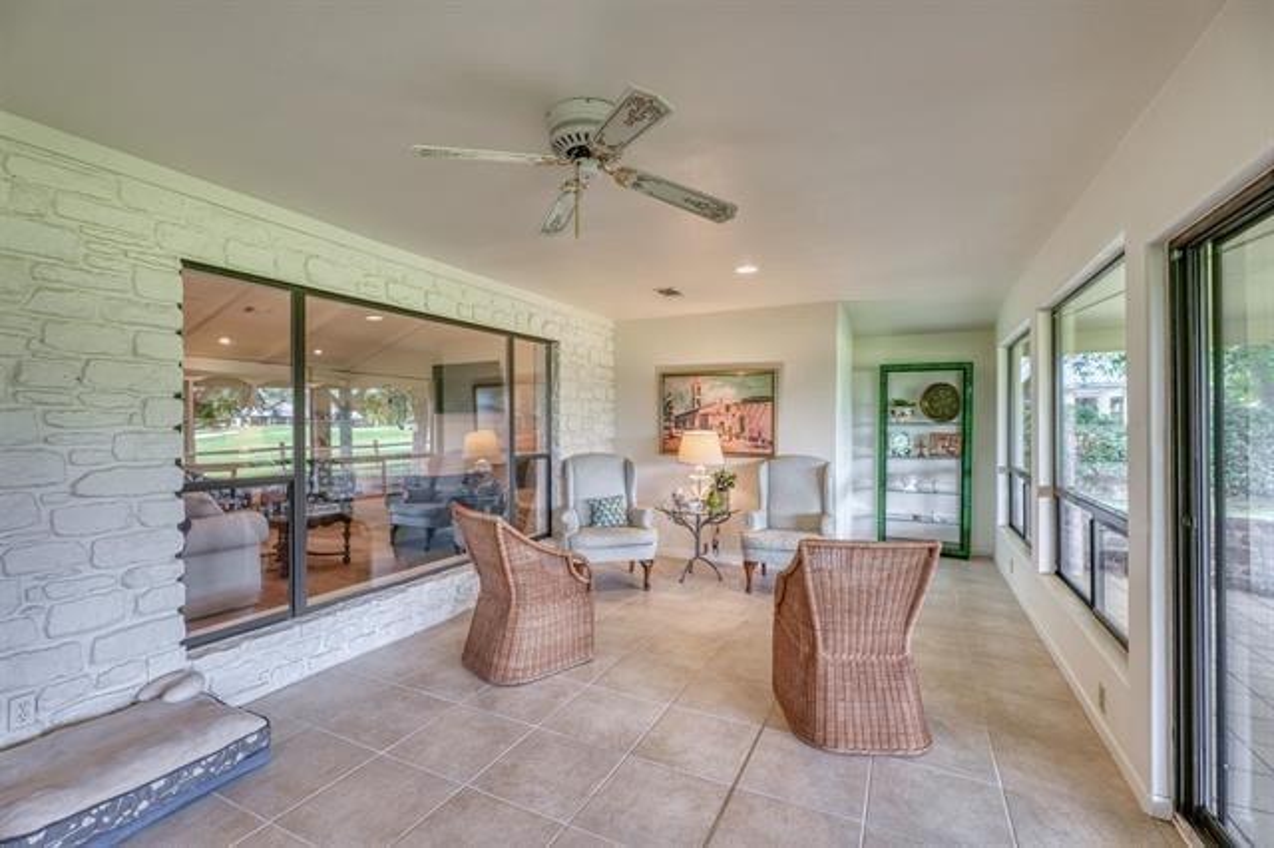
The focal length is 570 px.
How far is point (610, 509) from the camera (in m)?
4.930
